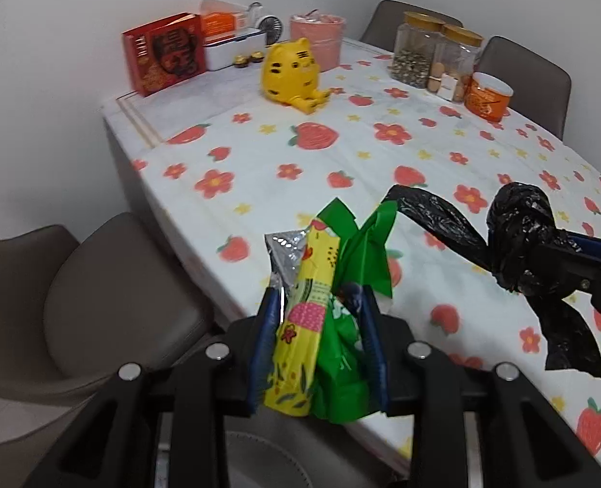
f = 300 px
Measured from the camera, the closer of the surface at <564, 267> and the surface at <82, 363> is the surface at <564, 267>.
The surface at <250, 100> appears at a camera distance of 21.0in.
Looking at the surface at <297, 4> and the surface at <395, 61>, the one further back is the surface at <297, 4>.
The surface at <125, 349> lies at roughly 20.8in from the camera.
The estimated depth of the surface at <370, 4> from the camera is 36.5in.
